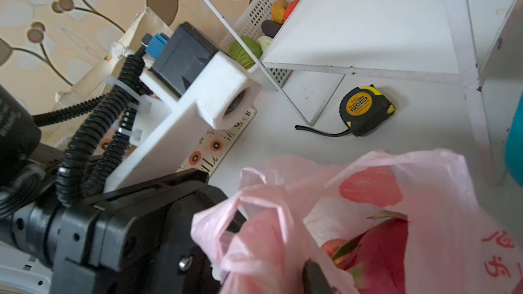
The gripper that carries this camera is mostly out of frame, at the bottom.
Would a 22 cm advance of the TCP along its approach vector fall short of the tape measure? Yes.
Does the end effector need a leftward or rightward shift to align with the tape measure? right
